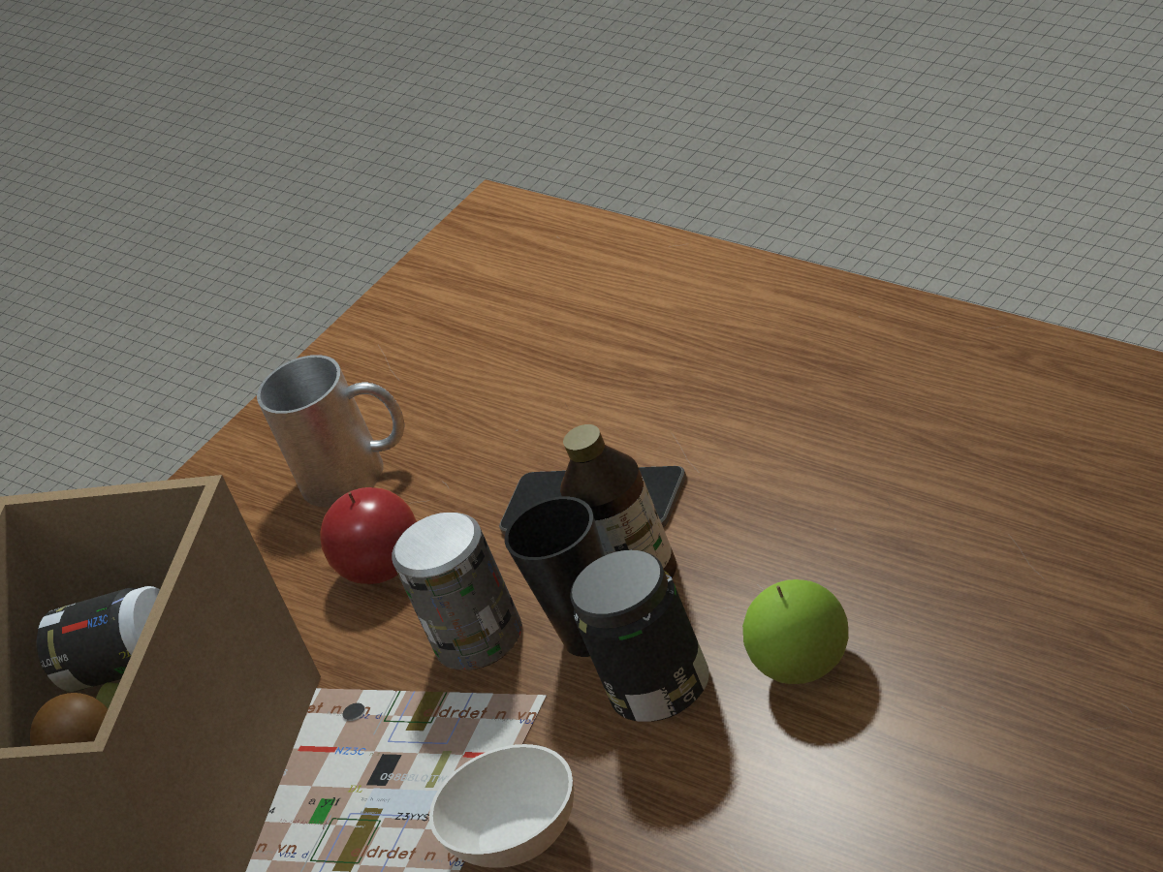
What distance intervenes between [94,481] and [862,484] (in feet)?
6.46

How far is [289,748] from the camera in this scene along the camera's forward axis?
321.5 cm

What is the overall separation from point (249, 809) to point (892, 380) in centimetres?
64.3

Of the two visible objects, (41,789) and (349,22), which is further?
(349,22)

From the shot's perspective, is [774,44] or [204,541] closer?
[204,541]

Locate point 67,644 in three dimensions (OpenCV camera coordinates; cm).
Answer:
(-39.9, 16.2, 315.1)

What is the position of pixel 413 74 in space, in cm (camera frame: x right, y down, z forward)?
(-22.9, -49.3, 553.4)

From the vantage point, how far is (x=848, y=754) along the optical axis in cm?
301.3

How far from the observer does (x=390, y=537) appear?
3.31m

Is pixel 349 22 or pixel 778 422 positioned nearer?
pixel 778 422

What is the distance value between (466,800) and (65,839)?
303mm

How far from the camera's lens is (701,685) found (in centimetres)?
310.7

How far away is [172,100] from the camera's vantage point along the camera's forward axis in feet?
18.66

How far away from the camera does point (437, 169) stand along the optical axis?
533.2 centimetres

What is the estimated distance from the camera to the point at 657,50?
5382mm

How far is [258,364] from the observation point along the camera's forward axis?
5.12m

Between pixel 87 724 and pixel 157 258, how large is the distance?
234.4 centimetres
